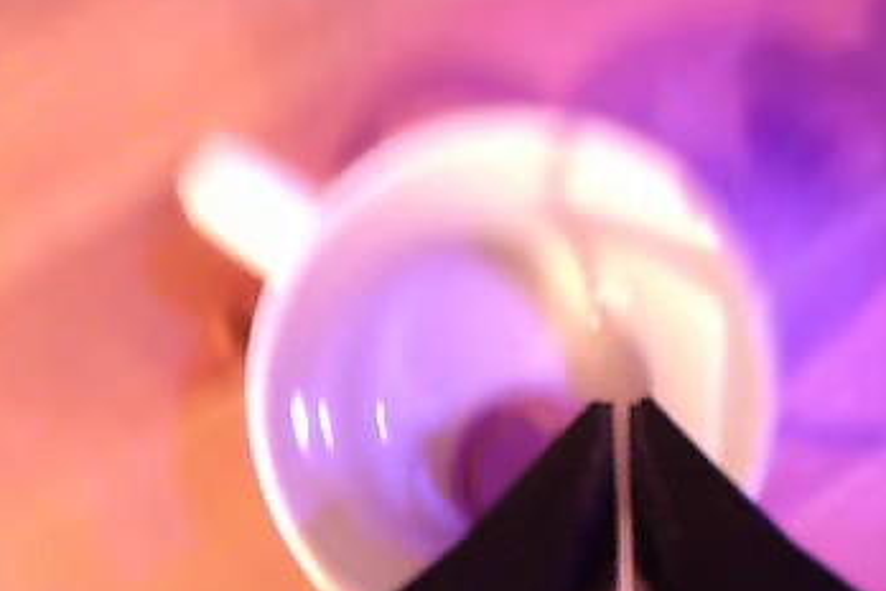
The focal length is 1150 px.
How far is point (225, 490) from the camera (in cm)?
24.5
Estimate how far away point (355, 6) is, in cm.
26.6
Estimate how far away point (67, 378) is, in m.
0.245
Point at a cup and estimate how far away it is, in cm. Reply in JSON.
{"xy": [472, 225], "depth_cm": 21.7}
